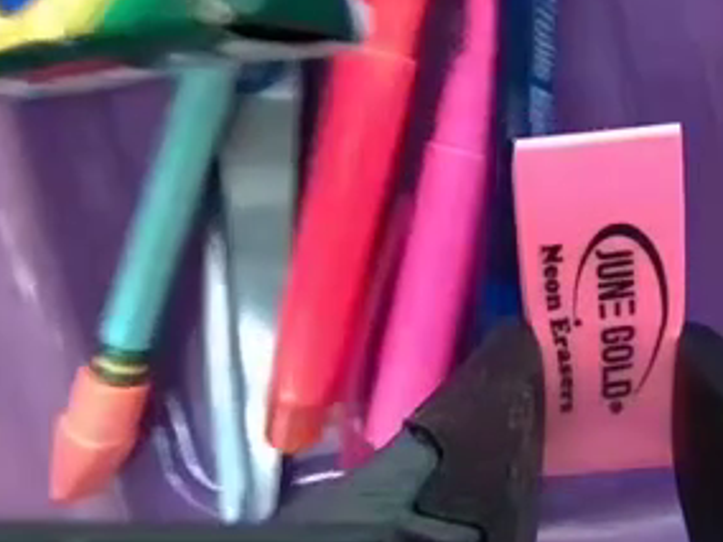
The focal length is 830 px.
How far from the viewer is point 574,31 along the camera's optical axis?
0.415 ft

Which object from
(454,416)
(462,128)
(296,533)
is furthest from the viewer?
(462,128)

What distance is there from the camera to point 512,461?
0.240ft

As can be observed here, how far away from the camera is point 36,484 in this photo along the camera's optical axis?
159mm

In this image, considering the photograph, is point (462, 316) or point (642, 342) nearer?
point (642, 342)

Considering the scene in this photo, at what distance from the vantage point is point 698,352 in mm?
89

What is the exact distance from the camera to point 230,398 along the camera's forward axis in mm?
147

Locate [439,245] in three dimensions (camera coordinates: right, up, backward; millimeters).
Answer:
(12, 4, -122)

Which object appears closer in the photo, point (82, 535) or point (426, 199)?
point (82, 535)

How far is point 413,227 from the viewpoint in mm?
126

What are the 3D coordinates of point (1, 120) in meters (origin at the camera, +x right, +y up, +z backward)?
(-0.059, 0.026, -0.153)

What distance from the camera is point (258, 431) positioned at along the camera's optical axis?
14.5cm

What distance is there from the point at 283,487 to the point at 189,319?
3.3 cm

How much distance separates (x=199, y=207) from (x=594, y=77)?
0.068m

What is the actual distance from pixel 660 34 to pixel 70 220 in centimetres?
10.3

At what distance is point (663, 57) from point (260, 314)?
0.077m

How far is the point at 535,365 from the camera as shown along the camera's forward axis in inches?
3.65

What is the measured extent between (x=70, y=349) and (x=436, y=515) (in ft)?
0.352

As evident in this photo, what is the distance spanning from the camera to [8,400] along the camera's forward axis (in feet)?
0.514

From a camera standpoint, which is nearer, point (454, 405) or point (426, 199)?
point (454, 405)

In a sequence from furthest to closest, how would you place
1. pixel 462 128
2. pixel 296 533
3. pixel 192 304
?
1. pixel 192 304
2. pixel 462 128
3. pixel 296 533

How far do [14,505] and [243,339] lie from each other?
0.169 ft

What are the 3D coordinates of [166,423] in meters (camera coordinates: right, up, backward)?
(-0.032, -0.026, -0.154)
